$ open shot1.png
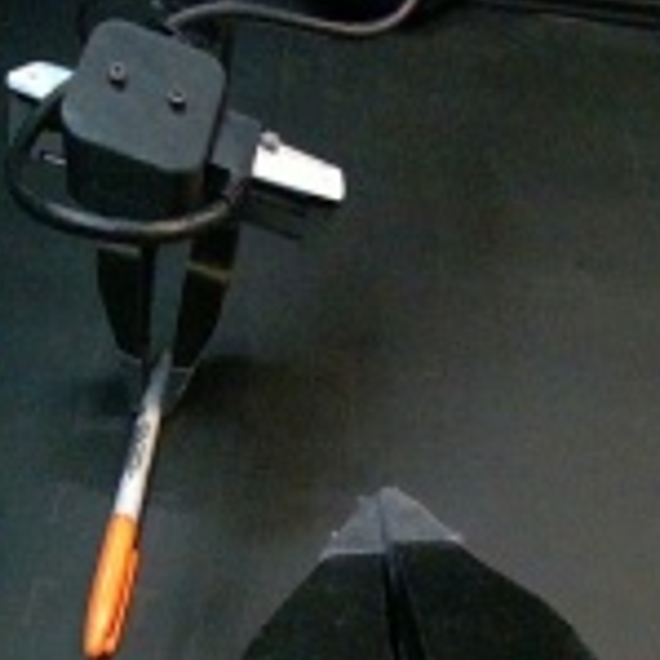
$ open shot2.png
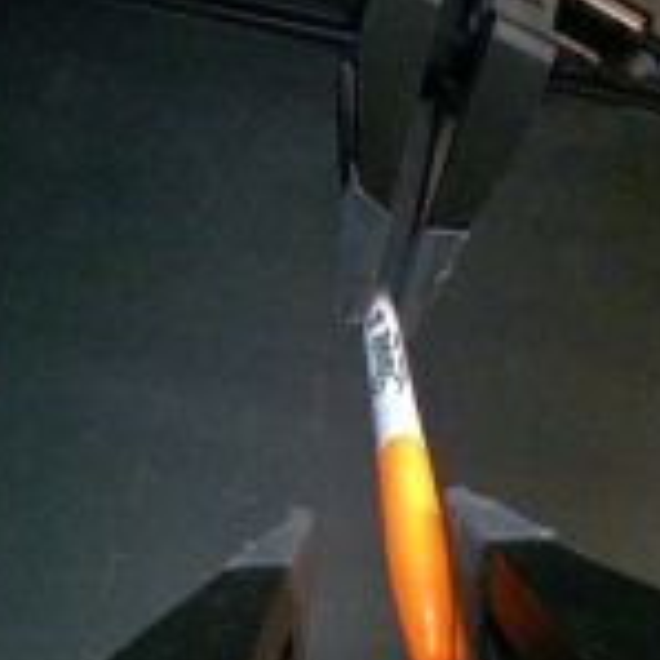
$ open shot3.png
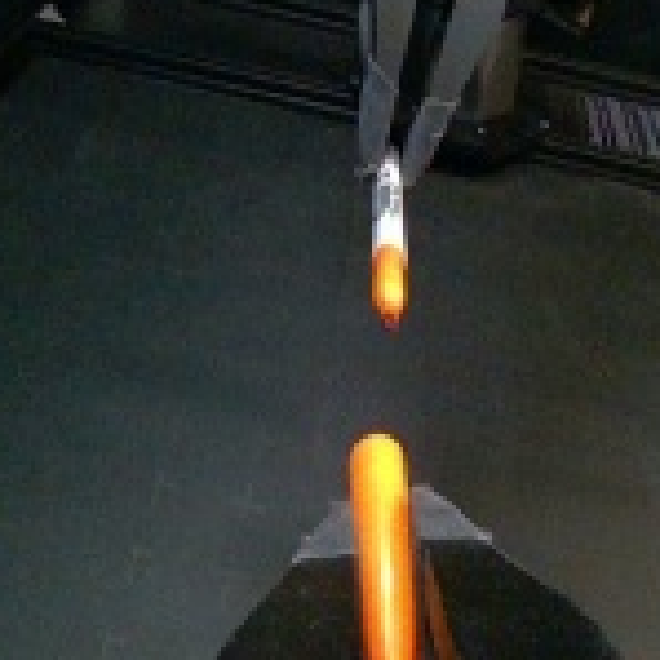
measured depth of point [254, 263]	548mm
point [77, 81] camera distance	698mm
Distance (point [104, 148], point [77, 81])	102mm
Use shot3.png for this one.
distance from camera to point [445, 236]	599mm
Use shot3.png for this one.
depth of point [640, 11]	813mm
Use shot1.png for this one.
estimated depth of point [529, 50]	624mm
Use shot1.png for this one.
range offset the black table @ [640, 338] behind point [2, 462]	72mm
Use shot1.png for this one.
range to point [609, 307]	448mm
